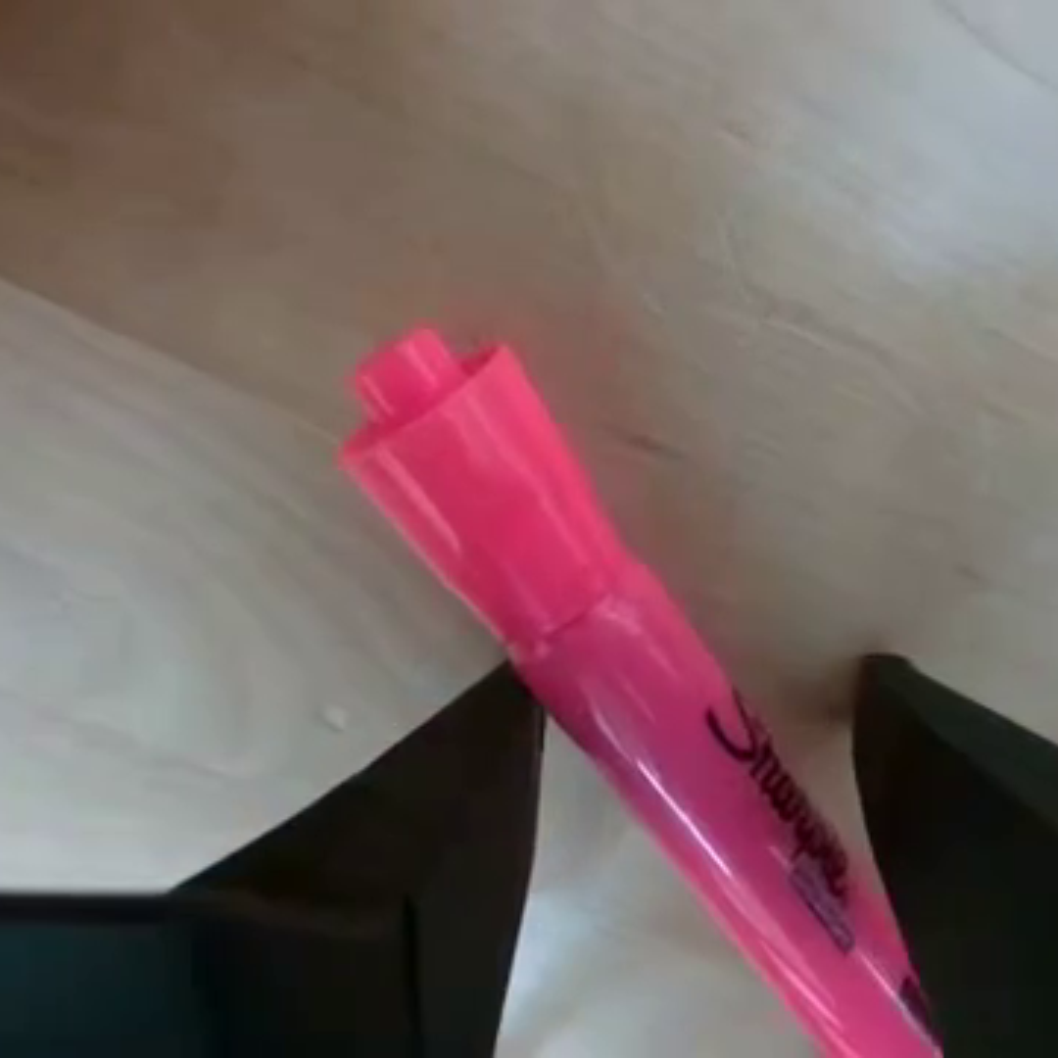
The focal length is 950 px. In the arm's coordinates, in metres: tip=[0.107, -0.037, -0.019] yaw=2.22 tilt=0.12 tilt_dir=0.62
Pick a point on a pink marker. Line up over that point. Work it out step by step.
Pink marker: at (592, 636)
Where the gripper would land: (686, 694)
Gap right in the picture ≈ -0.011 m
Gap up in the picture ≈ 0.014 m
Picture right, in the arm's axes = (cos(yaw), sin(yaw)) = (cos(2.22), sin(2.22)) = (-0.605, 0.797)
Picture up, in the arm's axes = (-sin(yaw), cos(yaw)) = (-0.797, -0.605)
Move = gap right × picture right + gap up × picture up = -0.011 × (-0.605, 0.797) + 0.014 × (-0.797, -0.605) = (-0.005, -0.017) m
New position = tip + move = (0.107, -0.037) + (-0.005, -0.017) = (0.102, -0.054) m
Distance to move = √((-0.005)² + (-0.017)²) = 0.018 m
Already lined up (within 0.02 m)? 0.018 < 0.02, so yes
